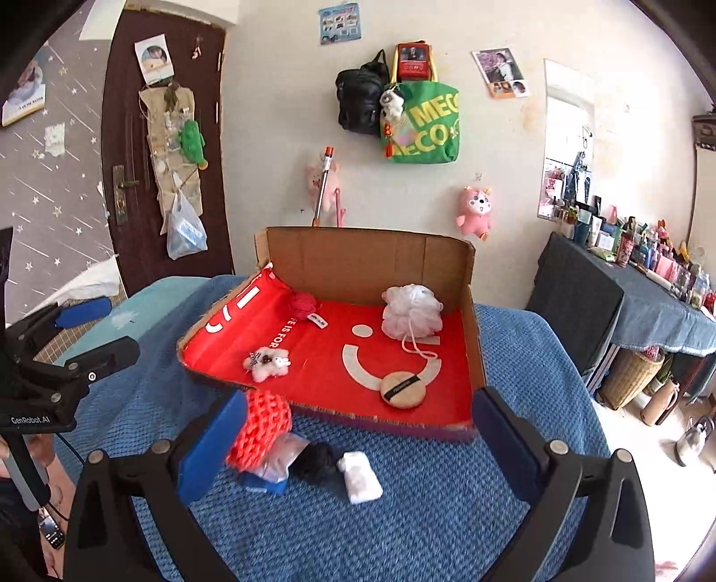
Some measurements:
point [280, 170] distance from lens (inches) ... 50.0
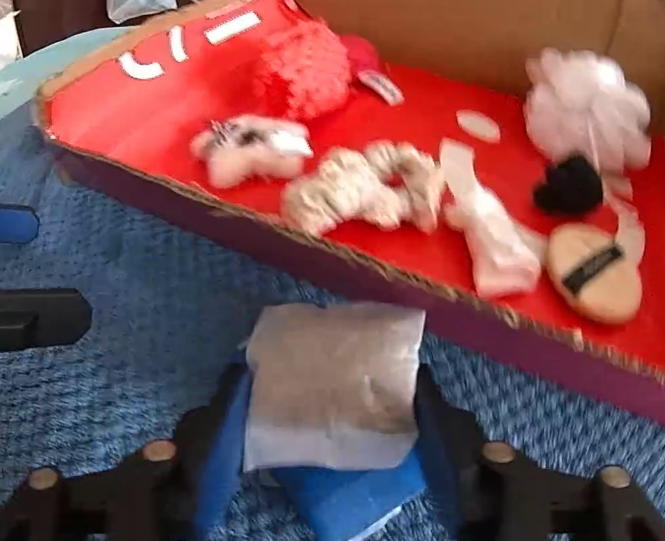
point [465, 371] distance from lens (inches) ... 5.4
